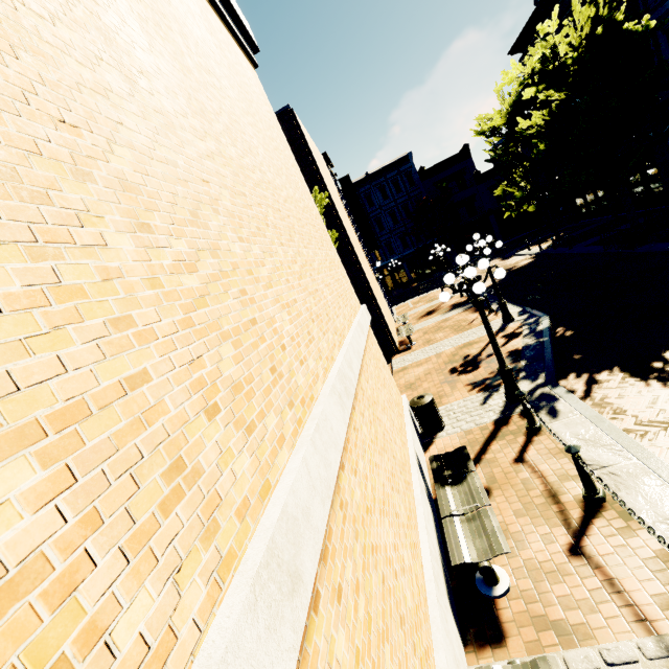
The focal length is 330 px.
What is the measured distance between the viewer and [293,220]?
16.3 ft

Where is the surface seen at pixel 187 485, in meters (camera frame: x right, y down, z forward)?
(-0.56, 0.58, 1.28)

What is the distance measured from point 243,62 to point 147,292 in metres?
7.15

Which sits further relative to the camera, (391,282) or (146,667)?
(391,282)

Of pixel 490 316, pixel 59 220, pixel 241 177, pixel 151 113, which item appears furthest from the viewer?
pixel 490 316

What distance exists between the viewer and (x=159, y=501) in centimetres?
114

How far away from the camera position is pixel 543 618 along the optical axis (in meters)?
3.78

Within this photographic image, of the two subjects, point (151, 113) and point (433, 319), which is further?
point (433, 319)

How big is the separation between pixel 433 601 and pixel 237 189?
4694 millimetres

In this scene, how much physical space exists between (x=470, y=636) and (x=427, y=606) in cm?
101

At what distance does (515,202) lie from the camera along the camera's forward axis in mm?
24406

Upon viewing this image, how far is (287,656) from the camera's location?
1262 mm

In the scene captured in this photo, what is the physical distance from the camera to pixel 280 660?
1222 millimetres

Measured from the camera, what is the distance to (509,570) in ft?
14.5

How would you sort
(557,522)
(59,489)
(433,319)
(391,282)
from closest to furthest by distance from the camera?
(59,489) < (557,522) < (433,319) < (391,282)

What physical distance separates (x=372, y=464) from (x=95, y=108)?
3685mm

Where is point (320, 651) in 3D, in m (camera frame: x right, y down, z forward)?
(-0.07, 1.53, 1.62)

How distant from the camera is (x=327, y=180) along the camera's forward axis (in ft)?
54.8

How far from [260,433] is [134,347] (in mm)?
857

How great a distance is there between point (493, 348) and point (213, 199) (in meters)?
7.08

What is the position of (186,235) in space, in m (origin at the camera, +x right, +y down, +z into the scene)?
(-0.88, -0.59, 1.99)

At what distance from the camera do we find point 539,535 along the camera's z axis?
468 centimetres

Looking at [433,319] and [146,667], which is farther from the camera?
[433,319]
